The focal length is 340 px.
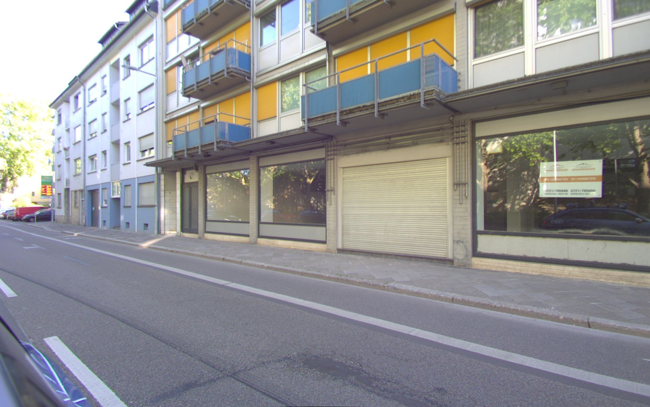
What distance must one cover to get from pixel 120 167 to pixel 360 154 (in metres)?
19.9

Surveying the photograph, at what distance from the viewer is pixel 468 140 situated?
777 centimetres

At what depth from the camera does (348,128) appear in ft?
31.0

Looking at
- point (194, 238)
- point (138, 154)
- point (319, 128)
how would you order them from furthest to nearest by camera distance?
point (138, 154)
point (194, 238)
point (319, 128)

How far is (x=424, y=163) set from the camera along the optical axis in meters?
8.66

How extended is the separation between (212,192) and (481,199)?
39.6ft

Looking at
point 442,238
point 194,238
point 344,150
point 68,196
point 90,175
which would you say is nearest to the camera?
point 442,238

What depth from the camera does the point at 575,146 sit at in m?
11.0

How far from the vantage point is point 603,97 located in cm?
625

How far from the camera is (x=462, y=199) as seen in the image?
7805 mm

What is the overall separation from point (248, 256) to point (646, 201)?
18531mm

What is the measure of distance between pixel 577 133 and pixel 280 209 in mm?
14517

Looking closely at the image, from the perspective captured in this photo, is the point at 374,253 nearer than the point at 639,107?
No

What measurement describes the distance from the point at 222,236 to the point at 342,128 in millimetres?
7918

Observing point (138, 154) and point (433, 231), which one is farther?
point (138, 154)

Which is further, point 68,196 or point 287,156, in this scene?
point 68,196

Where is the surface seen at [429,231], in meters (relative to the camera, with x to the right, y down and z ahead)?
(2.76, 0.70, 8.55)

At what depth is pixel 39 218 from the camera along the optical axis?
4339 centimetres

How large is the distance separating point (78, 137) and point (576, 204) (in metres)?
38.5

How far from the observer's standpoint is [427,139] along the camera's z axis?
8.43m

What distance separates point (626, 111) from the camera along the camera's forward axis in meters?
6.09

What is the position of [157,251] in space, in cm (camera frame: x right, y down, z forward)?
(-646, 190, 1342)

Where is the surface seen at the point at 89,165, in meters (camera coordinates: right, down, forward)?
(-19.47, -3.06, 28.58)
